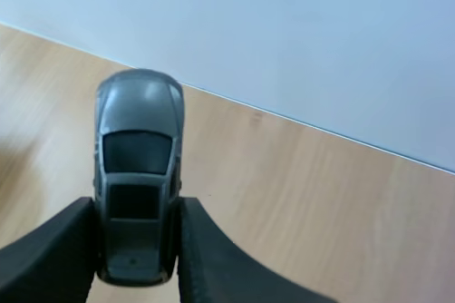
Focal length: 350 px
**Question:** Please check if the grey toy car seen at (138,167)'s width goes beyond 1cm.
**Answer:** yep

